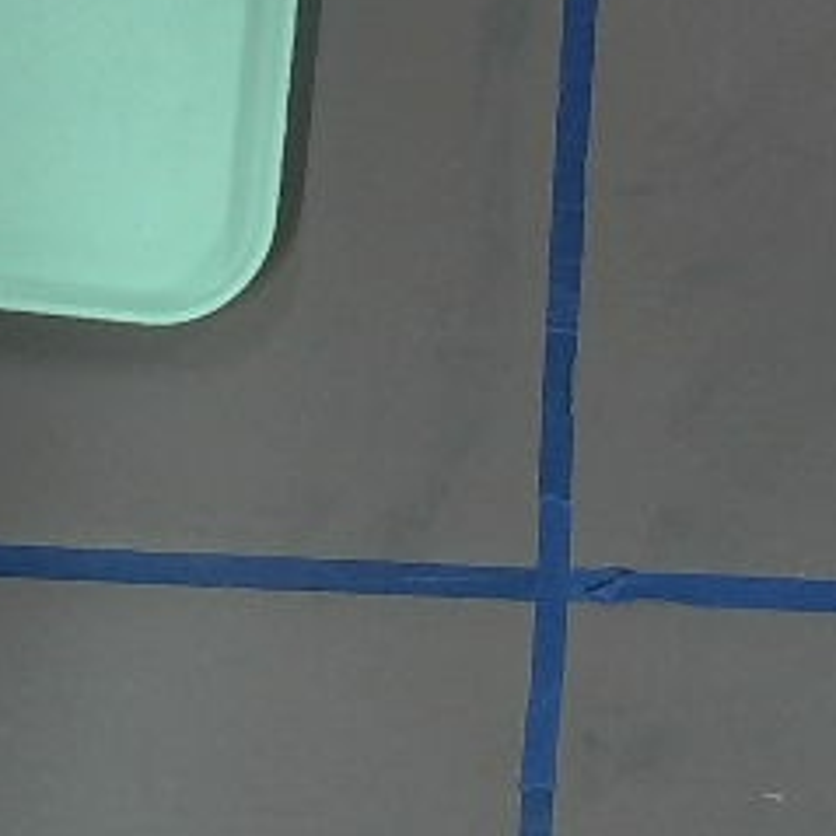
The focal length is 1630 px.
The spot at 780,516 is 0.0cm above the table.
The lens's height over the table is 48.4cm.
